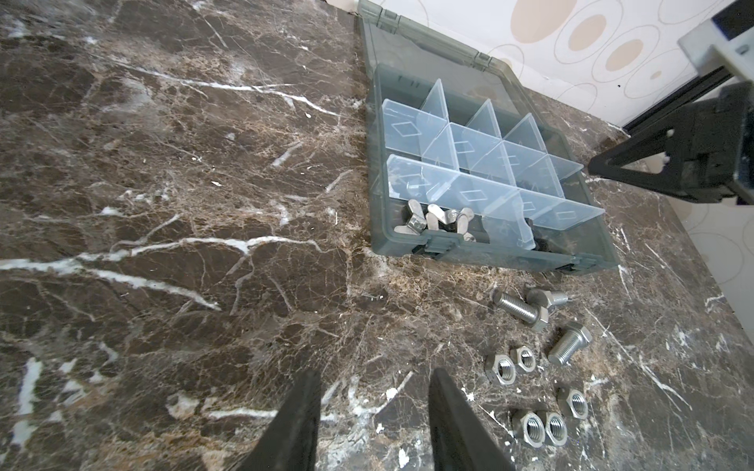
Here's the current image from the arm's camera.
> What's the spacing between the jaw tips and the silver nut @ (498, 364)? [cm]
20.3 cm
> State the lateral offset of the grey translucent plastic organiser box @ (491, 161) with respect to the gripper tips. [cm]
13.8 cm right
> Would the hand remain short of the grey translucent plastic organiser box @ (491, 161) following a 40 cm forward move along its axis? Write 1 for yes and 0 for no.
0
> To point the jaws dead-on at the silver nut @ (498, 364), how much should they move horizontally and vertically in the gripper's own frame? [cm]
11.7 cm right / 12.6 cm down
